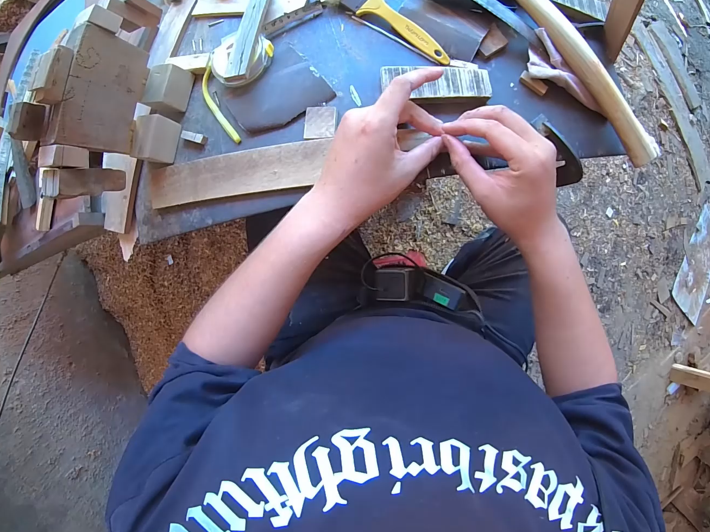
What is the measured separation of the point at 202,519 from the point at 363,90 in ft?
1.283

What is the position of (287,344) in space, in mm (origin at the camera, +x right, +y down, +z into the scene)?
(-102, 119, 491)

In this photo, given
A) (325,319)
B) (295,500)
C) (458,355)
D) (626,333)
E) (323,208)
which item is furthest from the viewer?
(626,333)

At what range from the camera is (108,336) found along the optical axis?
40.75 inches

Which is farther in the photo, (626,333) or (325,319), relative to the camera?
(626,333)

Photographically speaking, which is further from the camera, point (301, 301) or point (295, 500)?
point (301, 301)

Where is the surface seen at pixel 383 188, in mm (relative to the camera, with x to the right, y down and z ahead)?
(23, -63, 267)

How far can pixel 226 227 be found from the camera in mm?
1021

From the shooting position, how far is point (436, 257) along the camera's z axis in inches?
41.90

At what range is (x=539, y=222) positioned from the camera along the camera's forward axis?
25.3cm

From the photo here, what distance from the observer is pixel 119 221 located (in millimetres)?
350

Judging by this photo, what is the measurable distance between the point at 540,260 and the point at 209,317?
32.0 cm

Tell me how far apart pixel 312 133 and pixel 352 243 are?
0.784ft

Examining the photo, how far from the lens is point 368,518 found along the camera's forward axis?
0.141 meters

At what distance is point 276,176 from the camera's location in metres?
0.327

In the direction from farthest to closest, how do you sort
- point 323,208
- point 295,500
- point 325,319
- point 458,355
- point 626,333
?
point 626,333 → point 325,319 → point 458,355 → point 323,208 → point 295,500

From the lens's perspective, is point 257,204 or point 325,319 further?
point 325,319

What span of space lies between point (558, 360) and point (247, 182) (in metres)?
0.385

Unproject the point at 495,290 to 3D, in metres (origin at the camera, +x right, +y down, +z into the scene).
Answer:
(0.252, 0.044, 0.562)

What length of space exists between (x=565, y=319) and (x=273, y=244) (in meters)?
0.290

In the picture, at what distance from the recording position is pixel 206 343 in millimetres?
299

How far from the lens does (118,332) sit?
3.507 ft

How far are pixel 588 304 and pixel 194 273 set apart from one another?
3.692ft
